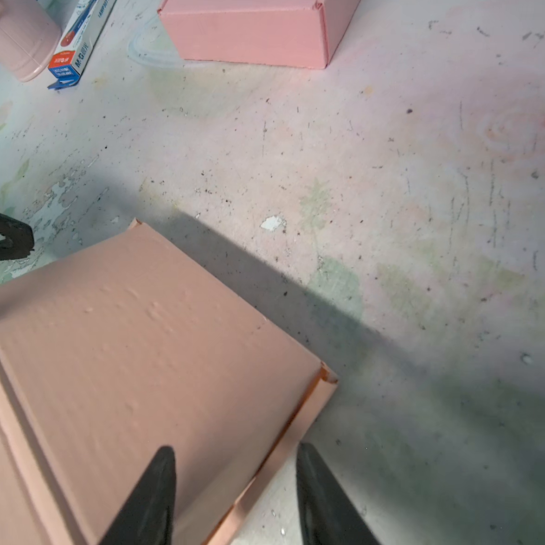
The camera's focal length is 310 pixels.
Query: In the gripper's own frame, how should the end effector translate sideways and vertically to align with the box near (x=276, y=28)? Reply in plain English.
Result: Shift 0.036 m right and 0.138 m up.
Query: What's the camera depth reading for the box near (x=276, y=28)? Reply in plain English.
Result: The depth is 0.222 m.
